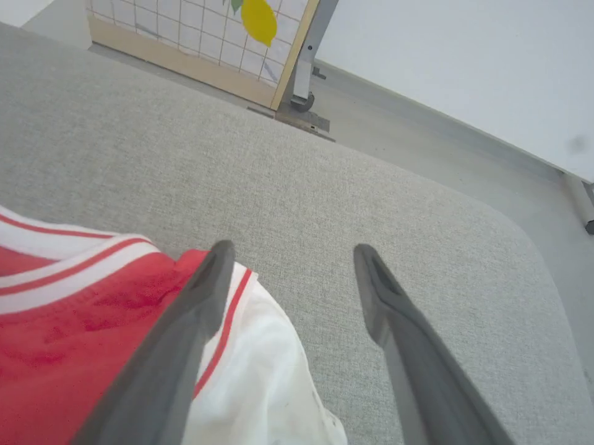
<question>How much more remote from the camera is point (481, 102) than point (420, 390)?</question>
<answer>32.9 inches</answer>
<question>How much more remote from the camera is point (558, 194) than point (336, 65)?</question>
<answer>9.3 inches</answer>
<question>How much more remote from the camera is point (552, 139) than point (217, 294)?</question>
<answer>34.8 inches</answer>
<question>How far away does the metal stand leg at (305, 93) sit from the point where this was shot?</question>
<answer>31.0 inches</answer>
